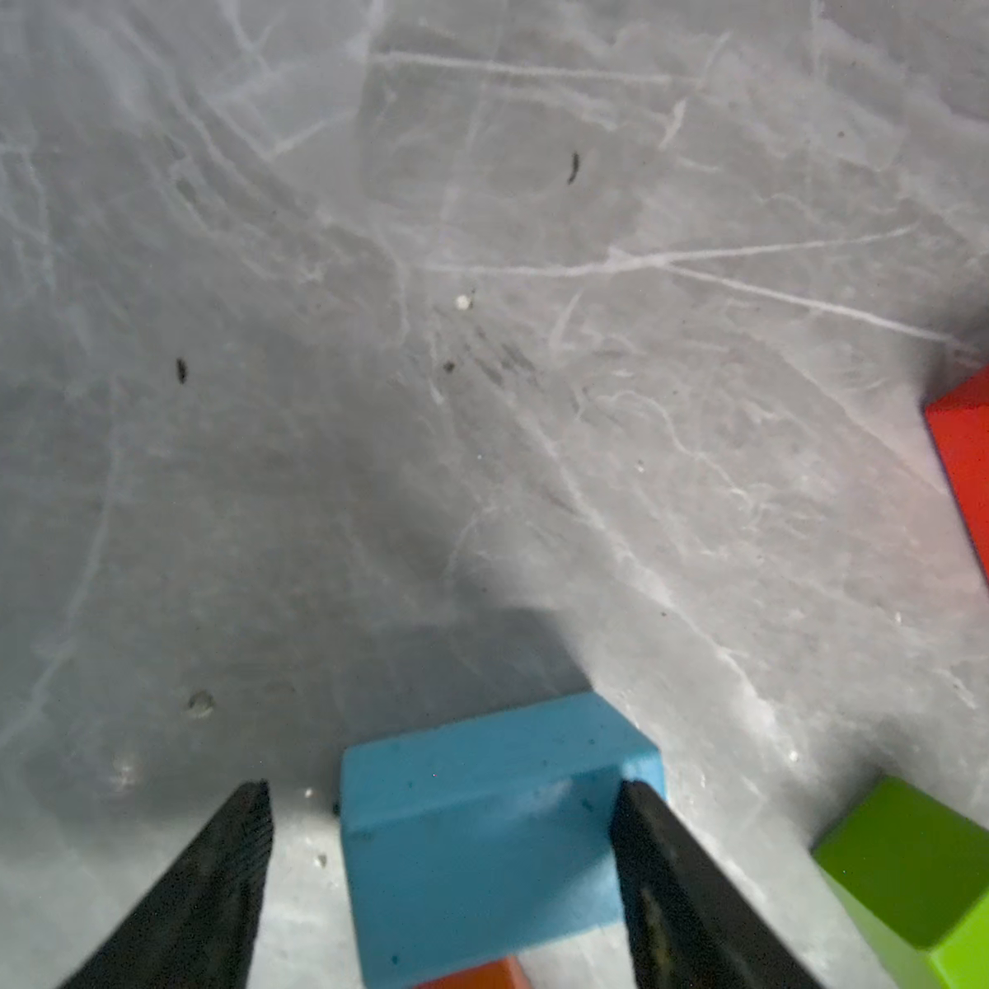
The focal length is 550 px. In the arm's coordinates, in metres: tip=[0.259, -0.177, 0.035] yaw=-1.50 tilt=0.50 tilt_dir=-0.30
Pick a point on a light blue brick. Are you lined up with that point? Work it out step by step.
Light blue brick: at (475, 805)
Where the gripper would land: (462, 808)
Gap right in the image ≈ 0.001 m
Gap up in the image ≈ 0.004 m
Image right, in the arm's axes = (cos(yaw), sin(yaw)) = (cos(-1.50), sin(-1.50)) = (0.071, -0.997)
Image up, in the arm's axes = (-sin(yaw), cos(yaw)) = (0.997, 0.071)
Move = gap right * image right + gap up * image up = 0.001 * (0.071, -0.997) + 0.004 * (0.997, 0.071) = (0.004, -0.001) m
Goal = tip + move = (0.259, -0.177) + (0.004, -0.001) = (0.263, -0.178) m
Length of the move = sqrt(0.004^2 + (-0.001)^2) = 0.004 m
Lined up (within 0.02 m)? 0.004 < 0.02, so yes
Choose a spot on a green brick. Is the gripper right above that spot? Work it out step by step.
Green brick: at (948, 904)
Where the gripper would land: (462, 808)
Gap right in the image ≈ 0.102 m
Gap up in the image ≈ -0.028 m
Image right, in the arm's axes = (cos(yaw), sin(yaw)) = (cos(-1.50), sin(-1.50)) = (0.071, -0.997)
Image up, in the arm's axes = (-sin(yaw), cos(yaw)) = (0.997, 0.071)
Move = gap right * image right + gap up * image up = 0.102 * (0.071, -0.997) + (-0.028) * (0.997, 0.071) = (-0.021, -0.104) m
Goal = tip + move = (0.259, -0.177) + (-0.021, -0.104) = (0.238, -0.281) m
Length of the move = sqrt((-0.021)^2 + (-0.104)^2) = 0.106 m
Lined up (within 0.02 m)? 0.106 >= 0.02, so no
